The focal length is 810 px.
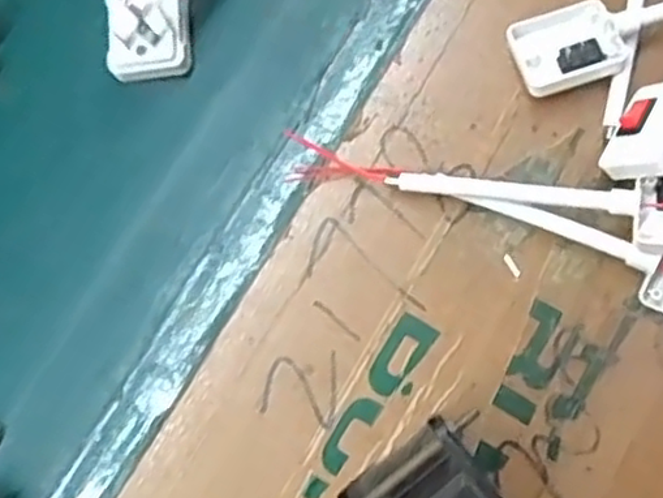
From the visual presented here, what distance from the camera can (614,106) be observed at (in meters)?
0.365

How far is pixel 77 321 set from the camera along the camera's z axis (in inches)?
15.50

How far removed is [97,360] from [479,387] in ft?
0.575

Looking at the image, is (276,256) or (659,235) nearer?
(659,235)

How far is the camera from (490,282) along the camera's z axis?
366 mm

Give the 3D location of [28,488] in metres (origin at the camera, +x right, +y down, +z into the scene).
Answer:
(-0.133, 0.106, 0.383)

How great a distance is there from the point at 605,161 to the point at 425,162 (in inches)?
3.24

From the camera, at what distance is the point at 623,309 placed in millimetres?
356

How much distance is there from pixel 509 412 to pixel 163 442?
153 millimetres

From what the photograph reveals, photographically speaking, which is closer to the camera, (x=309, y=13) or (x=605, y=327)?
(x=605, y=327)

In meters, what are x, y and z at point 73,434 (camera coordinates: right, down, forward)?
(-0.114, 0.083, 0.386)

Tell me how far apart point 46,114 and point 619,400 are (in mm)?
300

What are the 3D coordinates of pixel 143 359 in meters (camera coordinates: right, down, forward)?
(-0.084, 0.050, 0.385)

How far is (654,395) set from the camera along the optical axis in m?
0.349

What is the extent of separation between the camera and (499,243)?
369 mm

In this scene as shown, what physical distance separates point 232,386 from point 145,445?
4.6 centimetres

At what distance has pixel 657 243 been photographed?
1.100 ft

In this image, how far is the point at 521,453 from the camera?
0.351 metres

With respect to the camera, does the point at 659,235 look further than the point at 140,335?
No

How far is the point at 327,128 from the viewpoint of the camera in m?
0.393

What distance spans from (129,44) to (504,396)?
23.7cm
